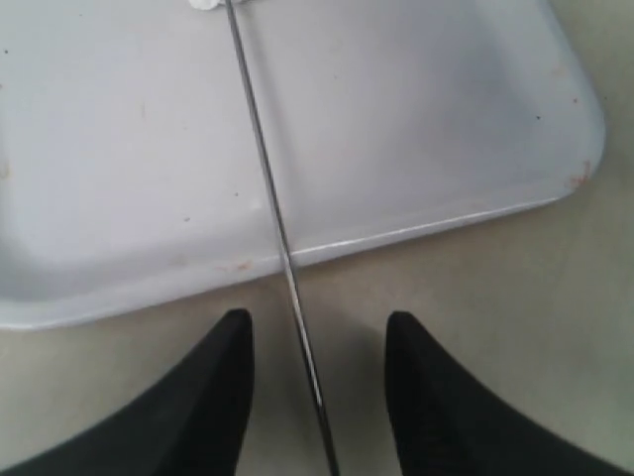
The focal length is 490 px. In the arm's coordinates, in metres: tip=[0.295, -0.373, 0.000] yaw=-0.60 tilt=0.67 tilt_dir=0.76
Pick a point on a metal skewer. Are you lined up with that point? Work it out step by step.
Metal skewer: at (307, 349)
Going straight down, the gripper lands at: (315, 347)
Error right in the image: about -0.002 m
Error up in the image: about -0.001 m
Image right, in the arm's axes = (cos(yaw), sin(yaw)) = (cos(-0.60), sin(-0.60)) = (0.825, -0.565)
Image up, in the arm's axes = (-sin(yaw), cos(yaw)) = (0.565, 0.825)
Move = error right * image right + error up * image up = -0.002 * (0.825, -0.565) + (-0.001) * (0.565, 0.825) = (-0.002, 0.000) m
Goal = tip + move = (0.295, -0.373) + (-0.002, 0.000) = (0.293, -0.373) m
Length of the move = sqrt((-0.002)^2 + 0.000^2) = 0.002 m
Lined up (within 0.02 m)? 0.002 < 0.02, so yes
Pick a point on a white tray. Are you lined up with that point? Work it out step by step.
White tray: at (419, 118)
Going straight down, the gripper lands at: (315, 347)
Error right in the image: about 0.033 m
Error up in the image: about 0.070 m
Image right, in the arm's axes = (cos(yaw), sin(yaw)) = (cos(-0.60), sin(-0.60)) = (0.825, -0.565)
Image up, in the arm's axes = (-sin(yaw), cos(yaw)) = (0.565, 0.825)
Move = error right * image right + error up * image up = 0.033 * (0.825, -0.565) + 0.070 * (0.565, 0.825) = (0.067, 0.039) m
Goal = tip + move = (0.295, -0.373) + (0.067, 0.039) = (0.362, -0.334) m
Length of the move = sqrt(0.067^2 + 0.039^2) = 0.078 m
Lined up (within 0.02 m)? 0.078 >= 0.02, so no
